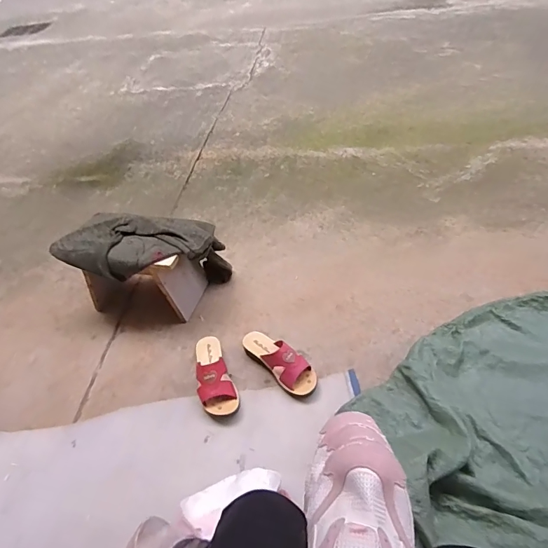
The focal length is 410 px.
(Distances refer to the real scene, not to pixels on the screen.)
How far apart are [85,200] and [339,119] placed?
129.3 centimetres

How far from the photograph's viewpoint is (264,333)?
1132mm

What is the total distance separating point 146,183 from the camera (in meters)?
1.83

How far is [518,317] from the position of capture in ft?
3.61

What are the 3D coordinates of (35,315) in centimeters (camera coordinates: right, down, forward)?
(-71.5, 12.5, 124.1)

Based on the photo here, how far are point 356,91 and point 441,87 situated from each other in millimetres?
470

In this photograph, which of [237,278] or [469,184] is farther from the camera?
[469,184]

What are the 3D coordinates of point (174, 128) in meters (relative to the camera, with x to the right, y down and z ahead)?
(-0.531, -0.778, 2.216)

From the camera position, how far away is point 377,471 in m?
0.45

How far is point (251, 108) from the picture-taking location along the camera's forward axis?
2.38 metres

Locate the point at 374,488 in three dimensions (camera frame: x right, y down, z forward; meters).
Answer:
(0.106, 0.225, 0.436)

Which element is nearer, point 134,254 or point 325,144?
point 134,254

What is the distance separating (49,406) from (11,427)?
90 mm

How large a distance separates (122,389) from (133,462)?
20.1cm

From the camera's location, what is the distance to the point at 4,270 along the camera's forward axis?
1.43m

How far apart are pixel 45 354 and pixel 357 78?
230.1 centimetres

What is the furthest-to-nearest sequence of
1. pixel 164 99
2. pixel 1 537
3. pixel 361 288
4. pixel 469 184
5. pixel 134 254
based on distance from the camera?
pixel 164 99 > pixel 469 184 > pixel 361 288 > pixel 134 254 > pixel 1 537

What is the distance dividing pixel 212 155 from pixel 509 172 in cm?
127.3

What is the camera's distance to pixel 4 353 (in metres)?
1.16

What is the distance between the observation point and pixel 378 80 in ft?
8.19

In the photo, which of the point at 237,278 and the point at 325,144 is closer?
the point at 237,278

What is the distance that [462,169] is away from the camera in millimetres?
1671

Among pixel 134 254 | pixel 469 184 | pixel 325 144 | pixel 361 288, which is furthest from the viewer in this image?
pixel 325 144
